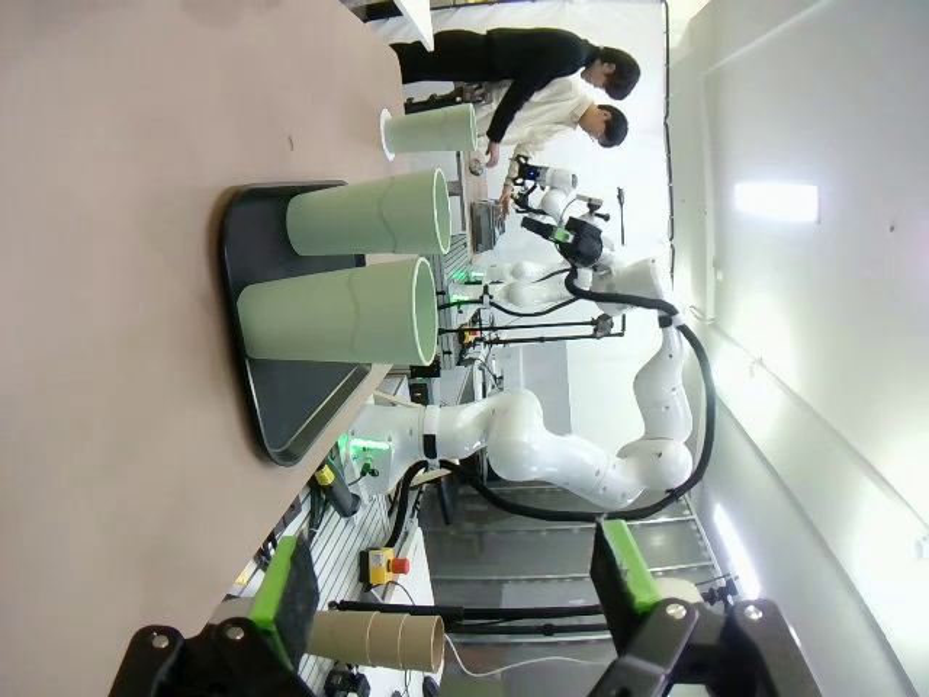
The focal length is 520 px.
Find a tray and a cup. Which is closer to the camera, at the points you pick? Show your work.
Tray: pixel (295, 398), depth ≈ 51.5 cm
Cup: pixel (369, 312), depth ≈ 37.9 cm
Comparison: 37.9 < 51.5
Answer: cup
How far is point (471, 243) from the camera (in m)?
2.562
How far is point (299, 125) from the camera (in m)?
0.533
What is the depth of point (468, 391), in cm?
290.7
